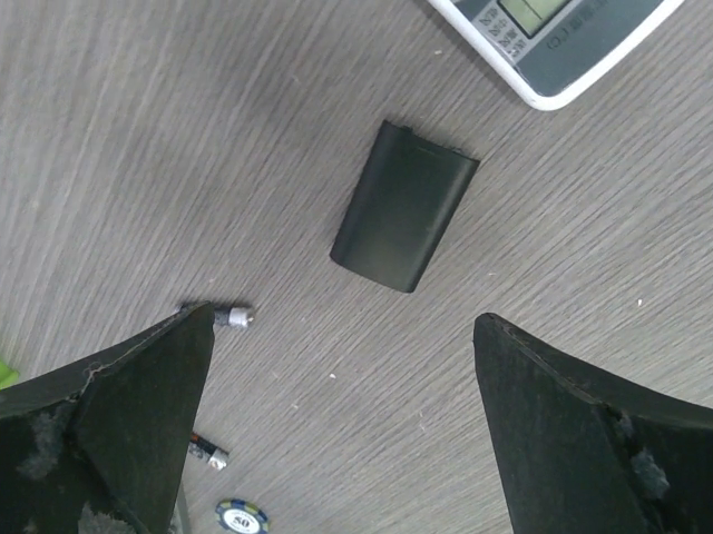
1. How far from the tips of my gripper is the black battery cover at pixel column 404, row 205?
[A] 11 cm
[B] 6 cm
B
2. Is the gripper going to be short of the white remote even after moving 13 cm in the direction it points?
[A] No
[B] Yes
A
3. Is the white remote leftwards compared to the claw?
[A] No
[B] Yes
A
